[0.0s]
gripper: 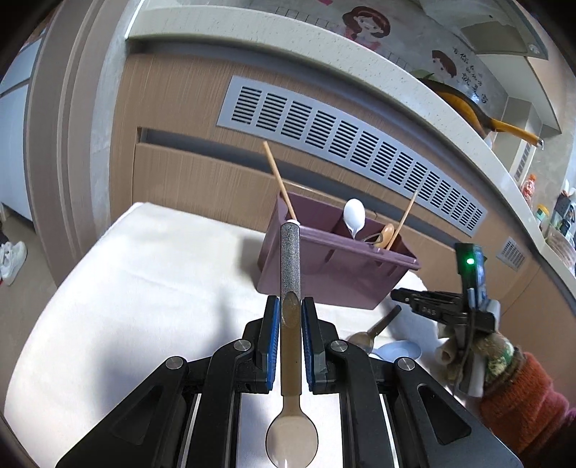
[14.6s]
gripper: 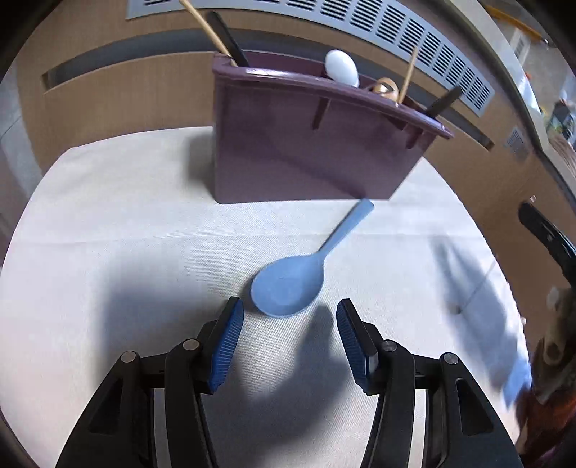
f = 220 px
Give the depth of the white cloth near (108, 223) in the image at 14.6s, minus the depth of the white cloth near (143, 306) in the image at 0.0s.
-56 millimeters
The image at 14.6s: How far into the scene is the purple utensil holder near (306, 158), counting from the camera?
154 millimeters
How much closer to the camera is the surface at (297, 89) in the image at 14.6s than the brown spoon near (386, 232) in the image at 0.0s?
185 millimeters
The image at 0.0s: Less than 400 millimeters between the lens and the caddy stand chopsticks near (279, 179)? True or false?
true
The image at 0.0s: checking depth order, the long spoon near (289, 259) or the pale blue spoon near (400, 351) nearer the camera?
the long spoon
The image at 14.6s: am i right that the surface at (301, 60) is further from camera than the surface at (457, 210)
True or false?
false
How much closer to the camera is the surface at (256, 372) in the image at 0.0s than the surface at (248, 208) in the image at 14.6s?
96 millimeters
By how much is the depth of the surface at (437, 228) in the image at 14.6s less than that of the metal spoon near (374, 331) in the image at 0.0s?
41 millimeters
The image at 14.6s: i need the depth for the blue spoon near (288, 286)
131 millimeters
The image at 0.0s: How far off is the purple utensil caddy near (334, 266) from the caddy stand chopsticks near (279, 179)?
118 millimeters
